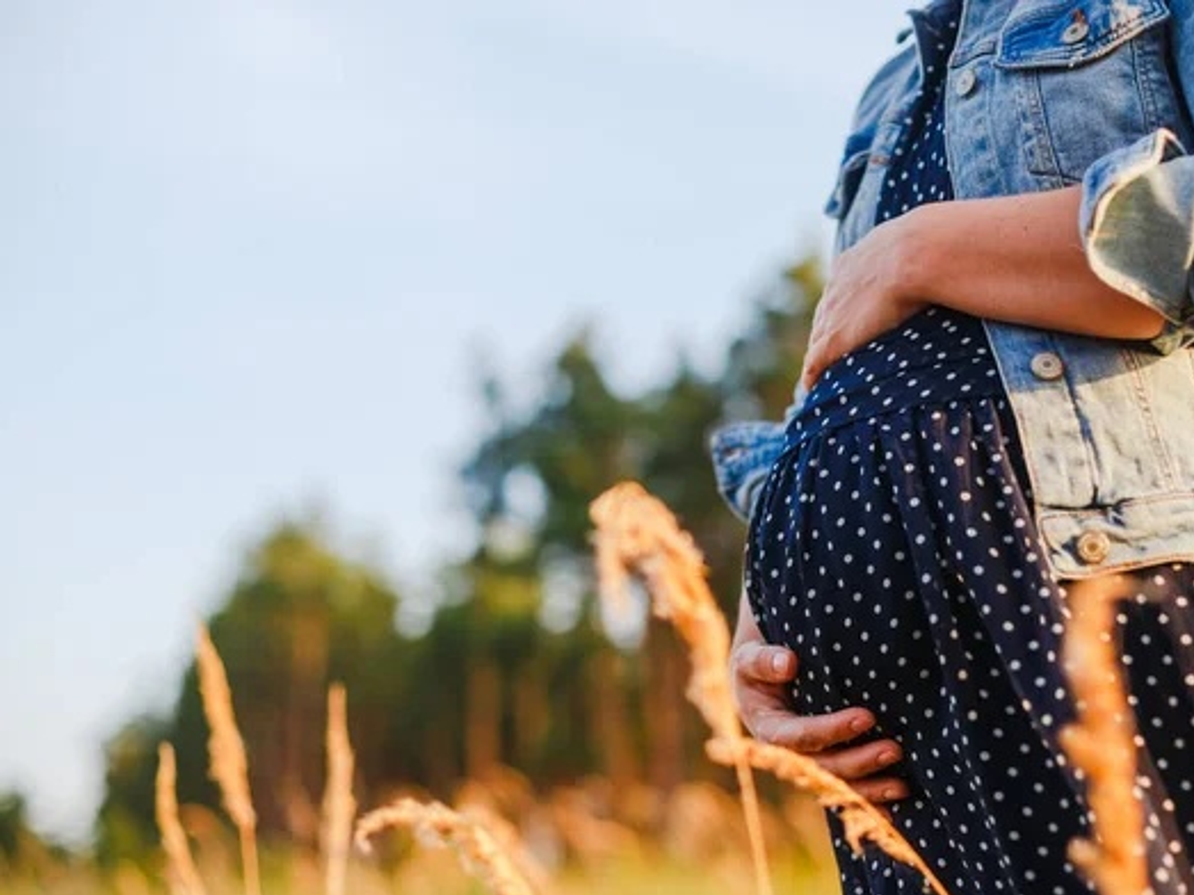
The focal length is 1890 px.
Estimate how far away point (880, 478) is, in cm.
118.1
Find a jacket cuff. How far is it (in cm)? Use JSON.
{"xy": [1142, 234], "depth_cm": 104.4}
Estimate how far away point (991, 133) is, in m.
1.200
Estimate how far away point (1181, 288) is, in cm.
105.0
